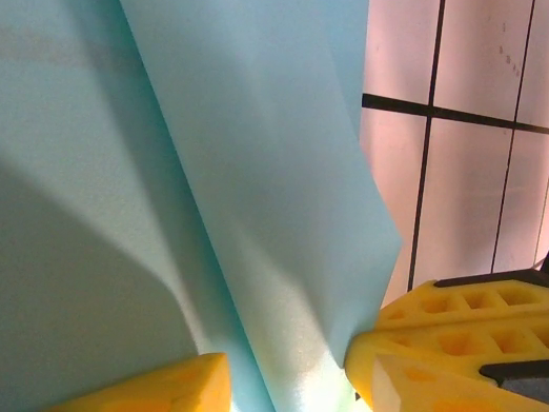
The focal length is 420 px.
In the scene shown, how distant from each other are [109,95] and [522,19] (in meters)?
0.21

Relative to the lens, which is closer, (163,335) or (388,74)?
(163,335)

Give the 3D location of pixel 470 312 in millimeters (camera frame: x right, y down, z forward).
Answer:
(58, 31, 119)

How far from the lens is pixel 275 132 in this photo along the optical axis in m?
0.09

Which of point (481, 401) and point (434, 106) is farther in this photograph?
point (434, 106)

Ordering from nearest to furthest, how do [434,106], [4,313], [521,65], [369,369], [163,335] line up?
1. [4,313]
2. [163,335]
3. [369,369]
4. [434,106]
5. [521,65]

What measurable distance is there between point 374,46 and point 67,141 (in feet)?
0.29

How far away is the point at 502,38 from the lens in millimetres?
185

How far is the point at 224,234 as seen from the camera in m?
0.09

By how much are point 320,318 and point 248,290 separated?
0.081 ft

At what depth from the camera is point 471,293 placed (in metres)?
0.13

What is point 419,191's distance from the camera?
0.498 ft

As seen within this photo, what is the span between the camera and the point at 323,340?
11.0cm

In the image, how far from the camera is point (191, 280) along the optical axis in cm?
8.7

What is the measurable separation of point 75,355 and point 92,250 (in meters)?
0.02

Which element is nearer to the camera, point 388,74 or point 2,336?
point 2,336

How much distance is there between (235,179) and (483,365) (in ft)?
0.25

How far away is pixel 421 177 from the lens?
15.1cm

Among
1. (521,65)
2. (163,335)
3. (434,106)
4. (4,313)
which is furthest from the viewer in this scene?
(521,65)

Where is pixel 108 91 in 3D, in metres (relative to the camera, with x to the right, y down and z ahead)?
(-0.027, -0.019, 0.070)

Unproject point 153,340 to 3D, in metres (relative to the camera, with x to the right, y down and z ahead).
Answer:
(-0.024, 0.027, 0.083)

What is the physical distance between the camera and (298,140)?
0.09 m

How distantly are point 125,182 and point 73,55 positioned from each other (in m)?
0.02
